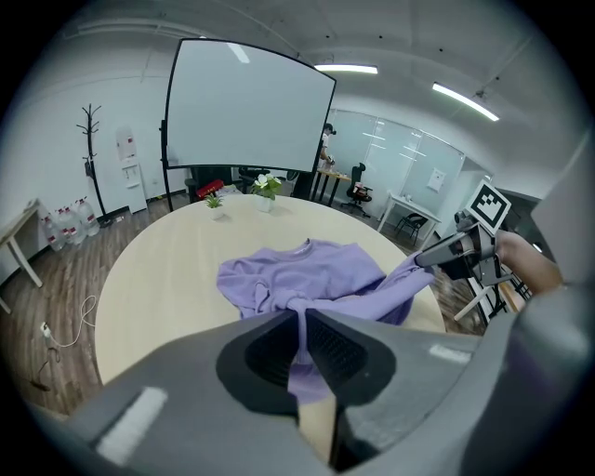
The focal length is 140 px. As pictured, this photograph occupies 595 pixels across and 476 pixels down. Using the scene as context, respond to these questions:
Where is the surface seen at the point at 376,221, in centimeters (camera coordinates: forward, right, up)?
(313.1, 188.2, 47.1)

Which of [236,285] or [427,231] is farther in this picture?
[427,231]

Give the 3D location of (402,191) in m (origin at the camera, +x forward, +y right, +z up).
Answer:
(2.779, 2.424, 1.161)

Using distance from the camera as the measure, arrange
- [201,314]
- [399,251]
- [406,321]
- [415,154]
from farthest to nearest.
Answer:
[415,154] → [399,251] → [406,321] → [201,314]

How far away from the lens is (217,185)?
1.203 meters

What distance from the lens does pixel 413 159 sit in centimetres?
237.8

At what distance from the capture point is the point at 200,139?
680mm

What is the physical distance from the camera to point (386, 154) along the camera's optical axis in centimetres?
265.4

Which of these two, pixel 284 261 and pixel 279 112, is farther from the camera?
pixel 279 112

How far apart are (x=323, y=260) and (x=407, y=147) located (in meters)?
3.790

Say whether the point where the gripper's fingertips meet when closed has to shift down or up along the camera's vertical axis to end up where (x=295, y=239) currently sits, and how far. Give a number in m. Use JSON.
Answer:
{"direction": "up", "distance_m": 0.059}

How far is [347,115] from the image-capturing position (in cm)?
269.3

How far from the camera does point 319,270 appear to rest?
302 millimetres

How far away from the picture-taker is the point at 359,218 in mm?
2978

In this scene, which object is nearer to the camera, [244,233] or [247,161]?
[244,233]

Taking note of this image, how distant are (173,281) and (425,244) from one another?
3.246 metres

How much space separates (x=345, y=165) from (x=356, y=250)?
357.9 cm

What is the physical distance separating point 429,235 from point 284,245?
291.8 centimetres

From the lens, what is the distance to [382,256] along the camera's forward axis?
1.570 ft

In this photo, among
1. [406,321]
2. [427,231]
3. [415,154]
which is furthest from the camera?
[427,231]

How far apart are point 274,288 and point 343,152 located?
152.45 inches

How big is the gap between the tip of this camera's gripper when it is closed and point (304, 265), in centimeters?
19.6

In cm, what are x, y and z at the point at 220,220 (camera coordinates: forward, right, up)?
(45.1, -27.3, 7.1)

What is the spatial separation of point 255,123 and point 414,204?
9.378 feet

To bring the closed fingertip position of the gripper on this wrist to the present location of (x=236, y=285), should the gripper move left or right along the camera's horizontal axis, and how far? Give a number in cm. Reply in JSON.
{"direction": "left", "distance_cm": 12.2}

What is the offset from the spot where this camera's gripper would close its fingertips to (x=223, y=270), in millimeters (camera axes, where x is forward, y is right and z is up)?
(145, -157, -4)

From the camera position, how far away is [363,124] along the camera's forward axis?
2613 mm
